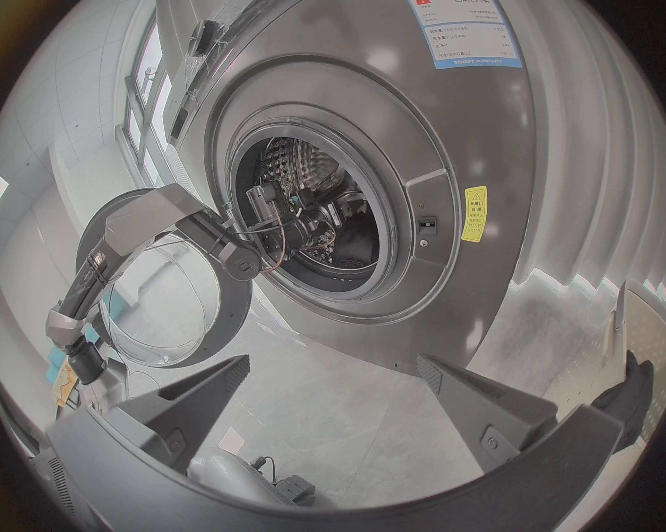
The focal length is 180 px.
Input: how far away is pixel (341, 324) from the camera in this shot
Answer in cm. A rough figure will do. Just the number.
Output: 42
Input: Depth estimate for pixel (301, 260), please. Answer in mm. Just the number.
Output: 435
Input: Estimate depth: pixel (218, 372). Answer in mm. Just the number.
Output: 66
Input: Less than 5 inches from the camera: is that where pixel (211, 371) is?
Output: Yes.
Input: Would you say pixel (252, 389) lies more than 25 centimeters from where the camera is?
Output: Yes.
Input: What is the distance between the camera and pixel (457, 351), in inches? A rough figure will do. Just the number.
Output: 10
